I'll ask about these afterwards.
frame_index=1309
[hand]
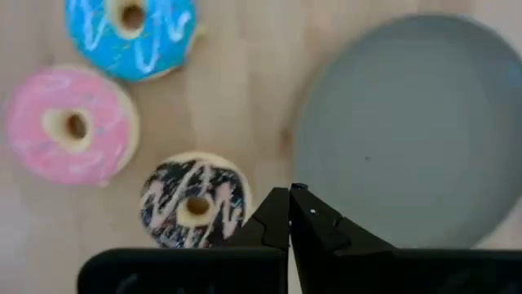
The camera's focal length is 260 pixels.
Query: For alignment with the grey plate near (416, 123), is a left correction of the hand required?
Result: no
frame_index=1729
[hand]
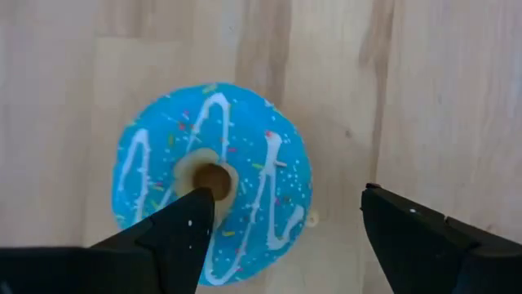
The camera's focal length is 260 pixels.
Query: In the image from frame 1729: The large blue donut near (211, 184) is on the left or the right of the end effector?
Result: left
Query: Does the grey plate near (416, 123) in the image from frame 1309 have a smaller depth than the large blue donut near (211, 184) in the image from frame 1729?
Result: no
